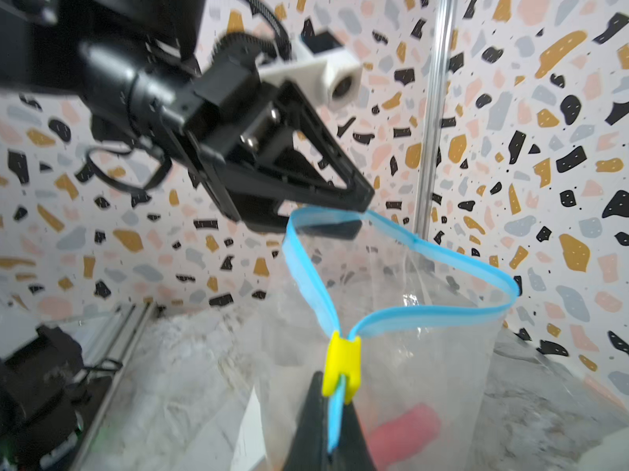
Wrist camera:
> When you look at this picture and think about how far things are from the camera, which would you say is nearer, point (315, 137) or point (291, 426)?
point (291, 426)
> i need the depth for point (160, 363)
48.4 cm
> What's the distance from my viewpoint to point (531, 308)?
50.4 cm
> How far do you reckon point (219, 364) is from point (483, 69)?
76.7 cm
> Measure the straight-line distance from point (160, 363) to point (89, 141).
42.3 cm
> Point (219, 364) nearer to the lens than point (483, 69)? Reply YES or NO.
YES
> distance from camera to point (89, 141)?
53.9 cm
